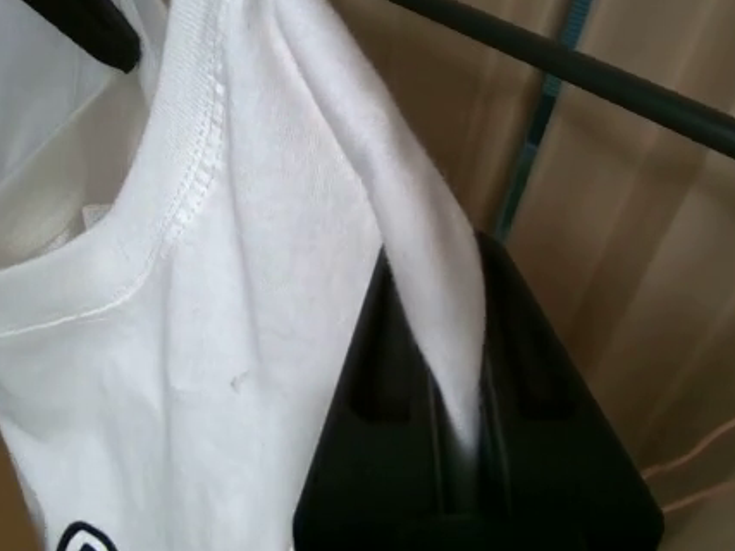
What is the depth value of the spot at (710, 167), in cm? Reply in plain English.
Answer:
From where the picture was taken, the spot at (710, 167) is about 51.4cm away.
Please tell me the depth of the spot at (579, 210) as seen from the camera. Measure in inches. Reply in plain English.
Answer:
The distance from the camera to the spot at (579, 210) is 25.1in.
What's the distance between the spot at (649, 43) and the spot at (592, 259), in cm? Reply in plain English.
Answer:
The vector from the spot at (649, 43) to the spot at (592, 259) has a length of 25.1cm.
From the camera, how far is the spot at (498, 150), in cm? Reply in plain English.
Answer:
The distance from the camera to the spot at (498, 150) is 67.2cm.
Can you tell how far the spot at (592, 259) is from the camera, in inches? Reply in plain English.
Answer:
The spot at (592, 259) lies at roughly 25.7in from the camera.
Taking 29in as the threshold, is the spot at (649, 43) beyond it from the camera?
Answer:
no
